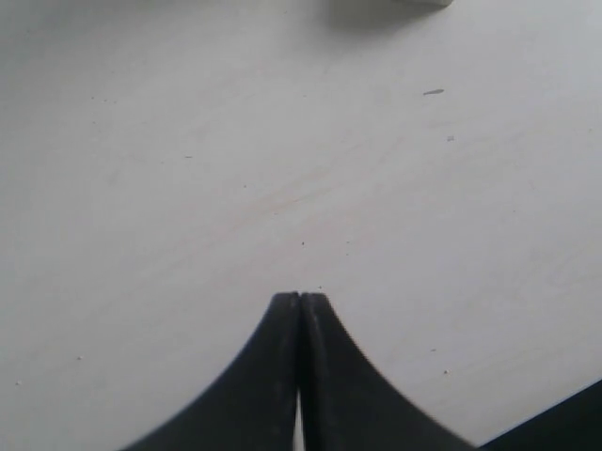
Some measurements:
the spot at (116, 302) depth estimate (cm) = 29.4
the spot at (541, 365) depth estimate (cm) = 30.2
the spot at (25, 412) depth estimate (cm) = 29.1
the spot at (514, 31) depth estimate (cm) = 30.5
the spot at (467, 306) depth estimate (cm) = 30.1
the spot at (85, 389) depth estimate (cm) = 29.3
